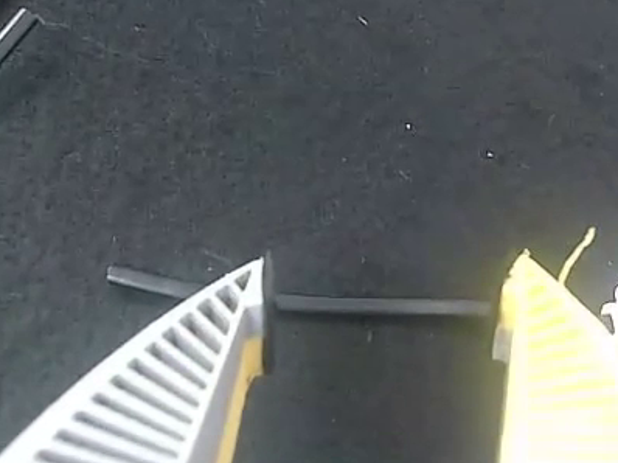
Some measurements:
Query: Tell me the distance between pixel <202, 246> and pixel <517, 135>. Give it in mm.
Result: 108 mm.
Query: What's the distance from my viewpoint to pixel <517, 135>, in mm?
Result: 227 mm.
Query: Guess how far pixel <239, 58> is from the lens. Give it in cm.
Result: 22.7 cm.
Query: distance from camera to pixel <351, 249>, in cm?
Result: 20.1 cm.
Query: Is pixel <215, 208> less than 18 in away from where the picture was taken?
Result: Yes.
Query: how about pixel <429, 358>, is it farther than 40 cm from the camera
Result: No.
